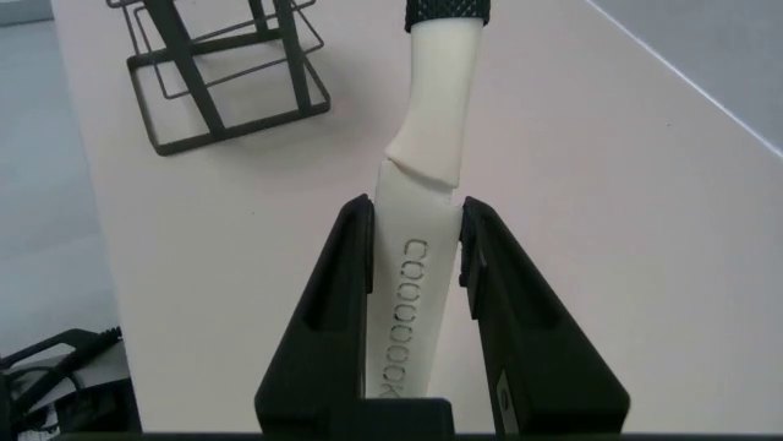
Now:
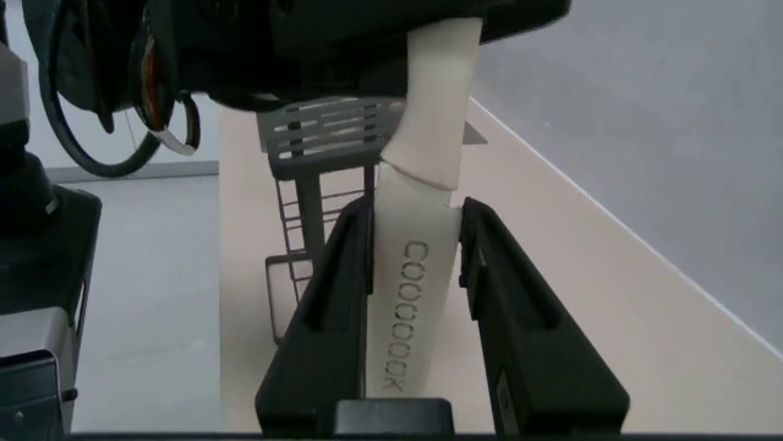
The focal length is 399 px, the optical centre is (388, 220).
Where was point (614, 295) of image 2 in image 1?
[550, 51]
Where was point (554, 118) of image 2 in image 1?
out of view
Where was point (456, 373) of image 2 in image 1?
[374, 152]
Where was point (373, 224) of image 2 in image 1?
on the gripper
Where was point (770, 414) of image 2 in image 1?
[693, 145]
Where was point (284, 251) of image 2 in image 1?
[145, 50]
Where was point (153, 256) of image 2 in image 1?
[50, 121]
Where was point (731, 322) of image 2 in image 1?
[670, 65]
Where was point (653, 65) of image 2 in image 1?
out of view
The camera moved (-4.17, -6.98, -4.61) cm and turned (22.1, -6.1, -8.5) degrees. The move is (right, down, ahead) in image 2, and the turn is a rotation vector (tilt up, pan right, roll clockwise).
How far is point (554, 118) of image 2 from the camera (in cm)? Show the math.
Same point in image 1: out of view, so can't triangulate
Depth ≈ 75.4 cm
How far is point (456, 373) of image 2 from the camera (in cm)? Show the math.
Same point in image 1: (374, 152)
Lens distortion: small
Without the rotation = (374, 152) rotated by (-22.1, 6.1, 8.5) degrees = (416, 309)
Disparity in y = 309 − 373 = -64 px
Pixels from centre = 309 − 220 = 89 px
Depth = (focal length × move down − pixels from centre × move ahead) ÷ disparity = (399 × (-6.98) − 89 × (-4.61)) ÷ (-64) = (-2785.02 − (-410.29)) ÷ (-64) = -2374.73 ÷ (-64) = 37.1 cm
